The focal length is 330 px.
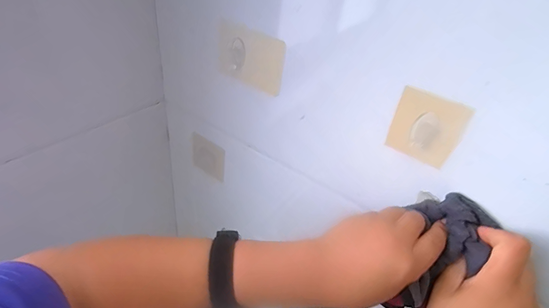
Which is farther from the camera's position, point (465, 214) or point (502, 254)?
point (465, 214)

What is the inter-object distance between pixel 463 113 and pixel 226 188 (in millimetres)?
542

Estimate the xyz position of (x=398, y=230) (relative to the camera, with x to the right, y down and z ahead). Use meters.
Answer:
(0.103, 0.064, 0.274)

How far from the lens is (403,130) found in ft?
0.989

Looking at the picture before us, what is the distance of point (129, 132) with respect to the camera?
0.492 m

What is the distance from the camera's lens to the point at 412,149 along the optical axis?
11.79 inches

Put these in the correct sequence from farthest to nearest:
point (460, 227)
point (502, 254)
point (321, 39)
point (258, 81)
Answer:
point (321, 39), point (258, 81), point (460, 227), point (502, 254)

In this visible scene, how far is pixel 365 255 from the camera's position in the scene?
0.265 metres

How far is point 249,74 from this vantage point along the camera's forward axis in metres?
0.385

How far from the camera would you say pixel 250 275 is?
0.275 meters

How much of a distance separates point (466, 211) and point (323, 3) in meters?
0.987

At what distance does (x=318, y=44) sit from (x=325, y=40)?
0.117 ft

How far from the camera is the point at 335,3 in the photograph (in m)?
1.147

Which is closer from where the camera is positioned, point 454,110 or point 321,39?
point 454,110

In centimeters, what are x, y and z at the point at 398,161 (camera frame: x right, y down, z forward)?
(44.9, 2.8, 118.5)

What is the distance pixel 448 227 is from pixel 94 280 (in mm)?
300

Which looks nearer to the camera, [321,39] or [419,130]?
[419,130]

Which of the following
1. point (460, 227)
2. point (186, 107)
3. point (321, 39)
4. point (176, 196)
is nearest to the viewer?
point (460, 227)

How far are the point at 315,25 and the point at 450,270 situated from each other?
1006 millimetres

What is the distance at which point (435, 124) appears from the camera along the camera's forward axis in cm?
28.4

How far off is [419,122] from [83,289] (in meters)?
0.305

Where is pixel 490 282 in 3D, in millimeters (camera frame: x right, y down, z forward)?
(169, 101, 257)

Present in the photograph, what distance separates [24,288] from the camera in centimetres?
22.5
